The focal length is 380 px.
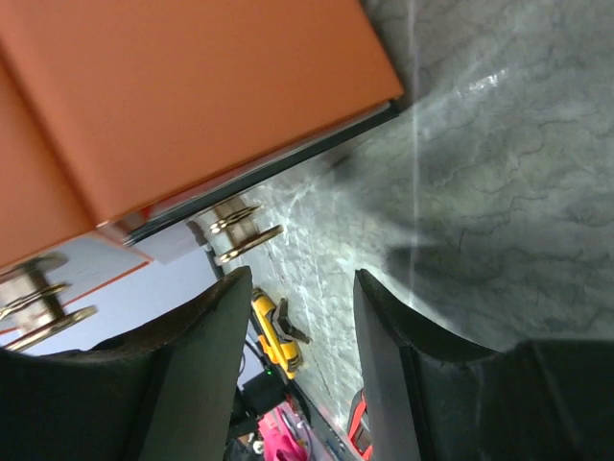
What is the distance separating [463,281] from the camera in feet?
0.361

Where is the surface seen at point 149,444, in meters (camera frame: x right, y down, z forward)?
(-0.029, 0.038, 0.066)

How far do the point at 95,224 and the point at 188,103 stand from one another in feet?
0.092

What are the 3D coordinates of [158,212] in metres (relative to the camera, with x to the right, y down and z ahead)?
(-0.035, -0.004, 0.084)

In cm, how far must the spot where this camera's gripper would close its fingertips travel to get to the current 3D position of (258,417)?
55.1

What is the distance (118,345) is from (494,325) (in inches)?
3.80

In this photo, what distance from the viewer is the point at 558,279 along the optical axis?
0.081 m

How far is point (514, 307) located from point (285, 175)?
129mm

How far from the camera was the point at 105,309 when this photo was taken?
2.563ft

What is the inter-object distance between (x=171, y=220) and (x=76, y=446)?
0.051 m

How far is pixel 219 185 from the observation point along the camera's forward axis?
8.6 centimetres

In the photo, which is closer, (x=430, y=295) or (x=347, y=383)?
(x=430, y=295)

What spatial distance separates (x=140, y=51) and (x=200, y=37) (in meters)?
0.011

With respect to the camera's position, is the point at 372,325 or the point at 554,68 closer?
the point at 554,68

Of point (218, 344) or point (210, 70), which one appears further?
point (218, 344)

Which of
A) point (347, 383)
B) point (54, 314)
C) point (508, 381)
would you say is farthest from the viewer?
point (347, 383)

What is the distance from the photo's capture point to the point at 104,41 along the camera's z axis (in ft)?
0.219

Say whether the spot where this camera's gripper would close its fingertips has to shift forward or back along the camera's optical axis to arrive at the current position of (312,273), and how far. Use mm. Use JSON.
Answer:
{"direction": "forward", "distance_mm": 87}

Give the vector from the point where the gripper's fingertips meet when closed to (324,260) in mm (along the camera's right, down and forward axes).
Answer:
(11, -1, 56)

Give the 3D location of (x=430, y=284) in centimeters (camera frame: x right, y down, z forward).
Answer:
(3.9, 1.9, 12.6)

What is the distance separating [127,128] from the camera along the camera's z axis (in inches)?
2.67

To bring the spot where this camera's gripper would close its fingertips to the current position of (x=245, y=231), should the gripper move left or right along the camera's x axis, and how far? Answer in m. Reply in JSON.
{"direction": "left", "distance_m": 0.021}

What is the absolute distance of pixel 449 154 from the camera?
0.092 metres

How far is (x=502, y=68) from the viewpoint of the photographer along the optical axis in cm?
7.1

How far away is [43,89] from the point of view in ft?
0.208

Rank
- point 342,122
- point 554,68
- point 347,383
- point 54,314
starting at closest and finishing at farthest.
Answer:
point 554,68
point 342,122
point 54,314
point 347,383

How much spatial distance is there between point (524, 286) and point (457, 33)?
6.0 centimetres
